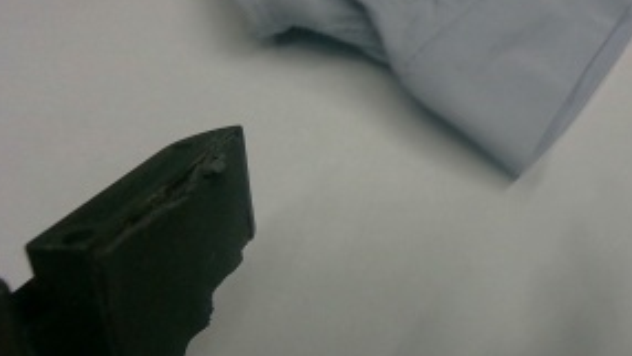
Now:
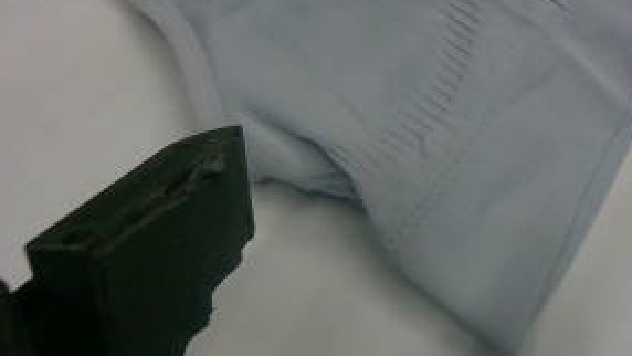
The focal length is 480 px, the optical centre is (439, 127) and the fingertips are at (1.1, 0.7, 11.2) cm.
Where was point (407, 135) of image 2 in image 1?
out of view
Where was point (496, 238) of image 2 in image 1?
[504, 76]
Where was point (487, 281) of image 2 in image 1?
[495, 107]
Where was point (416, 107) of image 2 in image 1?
out of view
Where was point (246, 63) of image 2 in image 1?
out of view
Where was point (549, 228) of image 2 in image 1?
[555, 81]
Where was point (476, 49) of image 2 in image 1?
out of view
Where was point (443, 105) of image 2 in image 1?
out of view
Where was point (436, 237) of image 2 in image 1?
[448, 64]
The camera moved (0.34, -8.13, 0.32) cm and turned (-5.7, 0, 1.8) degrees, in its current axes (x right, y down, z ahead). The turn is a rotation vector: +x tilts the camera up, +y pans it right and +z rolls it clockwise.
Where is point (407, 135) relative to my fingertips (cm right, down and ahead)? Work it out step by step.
Match in image 1: out of view, so can't triangulate
Depth by eye ~ 19.3 cm
Right of the camera = (x - centre x) * depth / focal length = (407 - 439) * 19.3 / 480 = -1.3 cm
Down from the camera = (y - centre y) * depth / focal length = (135 - 127) * 19.3 / 480 = 0.3 cm
Offset = (right, down, depth) - fingertips = (-1.3, 0.3, 19.3) - (1.1, 0.7, 11.2) = (-2.4, -0.4, 8.1) cm
Would the fingertips close on that exact spot? no
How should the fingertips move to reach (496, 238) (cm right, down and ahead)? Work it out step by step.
Match in image 1: (504, 76)
Lens distortion: small
Without the rotation = (504, 76) rotated by (5.7, 0, -1.8) degrees = (503, 25)
Shift in y = 25 - 238 = -213 px
Pixels from centre = 25 - 127 = -102 px
Depth = (focal length * move down - pixels from centre * move ahead) / shift = (480 * (-8.13) - (-102) * 0.32) / (-213) = (-3902.4 - (-32.64)) / (-213) = -3869.76 / (-213) = 18.2 cm
Right of the camera = (x - centre x) * depth / focal length = (496 - 439) * 18.2 / 480 = 2.2 cm
Down from the camera = (y - centre y) * depth / focal length = (238 - 127) * 18.2 / 480 = 4.2 cm
Offset = (right, down, depth) - fingertips = (2.2, 4.2, 18.2) - (1.1, 0.7, 11.2) = (1.1, 3.5, 7.0) cm
Would the fingertips close on that exact spot? no
